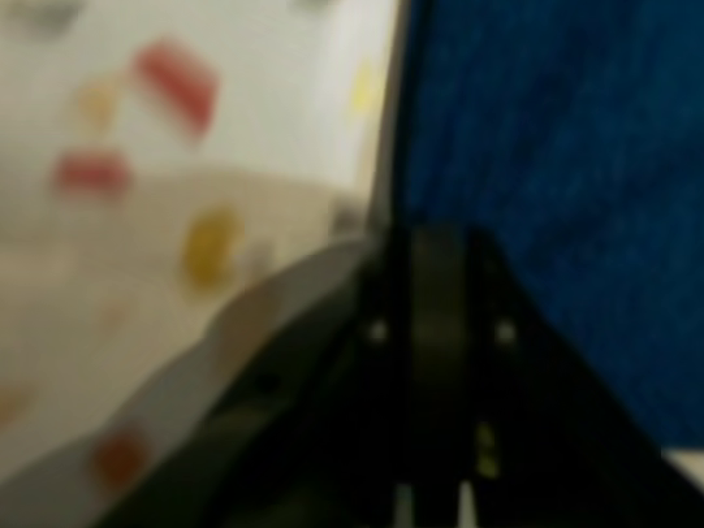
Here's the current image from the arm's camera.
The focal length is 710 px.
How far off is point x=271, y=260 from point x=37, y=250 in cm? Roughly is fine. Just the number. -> 3
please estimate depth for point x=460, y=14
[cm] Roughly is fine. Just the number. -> 12
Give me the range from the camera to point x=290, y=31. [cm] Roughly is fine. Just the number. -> 11
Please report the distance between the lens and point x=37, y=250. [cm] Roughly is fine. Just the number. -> 11
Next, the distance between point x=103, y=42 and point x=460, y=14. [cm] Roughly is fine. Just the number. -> 5
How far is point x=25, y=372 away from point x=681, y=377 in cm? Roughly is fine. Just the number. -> 11
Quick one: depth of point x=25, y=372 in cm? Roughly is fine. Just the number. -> 10
